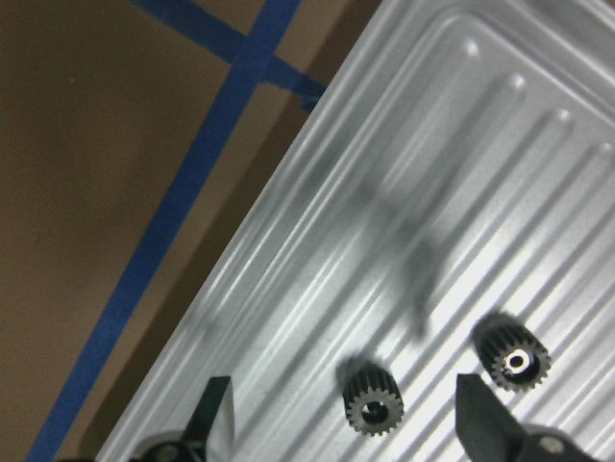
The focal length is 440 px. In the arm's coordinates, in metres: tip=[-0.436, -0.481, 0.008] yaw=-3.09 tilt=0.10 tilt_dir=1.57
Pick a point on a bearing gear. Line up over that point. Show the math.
Bearing gear: at (513, 356)
Going straight down, the gripper lands at: (342, 391)
Error right in the image: about 0.061 m
Error up in the image: about 0.014 m
Image right, in the arm's axes = (cos(yaw), sin(yaw)) = (cos(-3.09), sin(-3.09)) = (-0.999, -0.052)
Image up, in the arm's axes = (-sin(yaw), cos(yaw)) = (0.052, -0.999)
Move = error right * image right + error up * image up = 0.061 * (-0.999, -0.052) + 0.014 * (0.052, -0.999) = (-0.060, -0.017) m
Goal = tip + move = (-0.436, -0.481) + (-0.060, -0.017) = (-0.496, -0.498) m
Distance to move = sqrt((-0.060)^2 + (-0.017)^2) = 0.062 m
Lined up before the move (within 0.02 m)? 0.062 >= 0.02, so no
